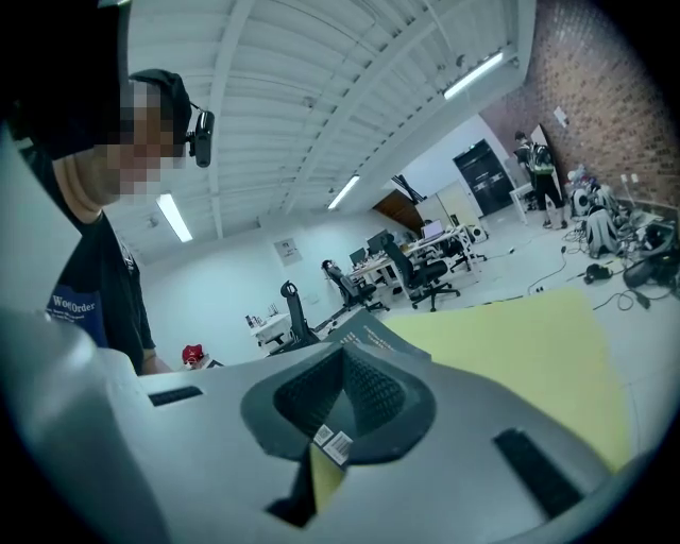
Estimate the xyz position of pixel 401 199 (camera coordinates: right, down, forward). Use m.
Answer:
(2.036, -2.311, 4.977)

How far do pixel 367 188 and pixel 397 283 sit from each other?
2.702 metres

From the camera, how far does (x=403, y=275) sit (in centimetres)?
205.4

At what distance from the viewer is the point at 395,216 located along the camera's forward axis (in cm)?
537.7

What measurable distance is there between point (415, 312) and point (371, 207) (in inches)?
162.77

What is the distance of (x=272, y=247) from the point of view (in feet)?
11.291

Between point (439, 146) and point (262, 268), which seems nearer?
point (262, 268)

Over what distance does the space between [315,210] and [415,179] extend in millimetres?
4823

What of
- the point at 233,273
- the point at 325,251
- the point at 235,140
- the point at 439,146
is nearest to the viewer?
the point at 235,140

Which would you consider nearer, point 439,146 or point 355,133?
point 355,133

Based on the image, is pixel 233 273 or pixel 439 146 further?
pixel 439 146

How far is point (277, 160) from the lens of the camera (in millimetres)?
2176

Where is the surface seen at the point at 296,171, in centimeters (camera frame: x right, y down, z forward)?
(-80.2, -178.1, 265.9)

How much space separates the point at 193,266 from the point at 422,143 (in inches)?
215.99

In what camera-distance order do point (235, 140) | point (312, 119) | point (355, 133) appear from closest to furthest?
point (235, 140)
point (312, 119)
point (355, 133)

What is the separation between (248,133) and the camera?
1442 millimetres

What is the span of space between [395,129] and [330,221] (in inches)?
110.37

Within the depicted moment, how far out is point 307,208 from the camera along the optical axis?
423.9 centimetres

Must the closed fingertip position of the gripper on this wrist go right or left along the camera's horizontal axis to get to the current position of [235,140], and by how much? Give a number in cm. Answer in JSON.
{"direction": "left", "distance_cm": 127.0}

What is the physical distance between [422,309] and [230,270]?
354.3 centimetres

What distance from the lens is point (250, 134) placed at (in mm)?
1475

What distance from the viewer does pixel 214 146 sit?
3.857ft

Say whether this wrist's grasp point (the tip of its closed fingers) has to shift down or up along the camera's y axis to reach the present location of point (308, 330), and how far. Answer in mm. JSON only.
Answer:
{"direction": "down", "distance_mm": 600}

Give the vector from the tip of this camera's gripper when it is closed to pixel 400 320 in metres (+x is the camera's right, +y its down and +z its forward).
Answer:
(0.235, 0.148, 0.472)

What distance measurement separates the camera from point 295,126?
170.4 cm

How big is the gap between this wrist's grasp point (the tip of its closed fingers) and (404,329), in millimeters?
475

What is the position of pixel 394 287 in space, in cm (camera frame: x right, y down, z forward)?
(128.9, 46.3, 369.2)
